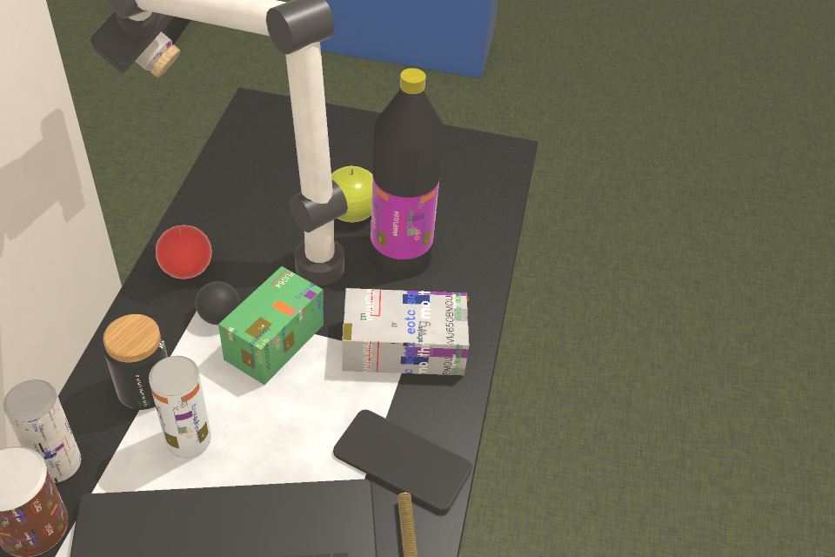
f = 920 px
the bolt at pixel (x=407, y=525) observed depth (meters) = 1.016
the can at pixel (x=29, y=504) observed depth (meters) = 0.917
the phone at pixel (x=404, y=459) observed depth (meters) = 1.081
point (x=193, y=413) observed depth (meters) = 1.017
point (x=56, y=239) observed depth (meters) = 1.723
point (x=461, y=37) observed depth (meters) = 2.908
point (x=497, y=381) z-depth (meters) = 2.187
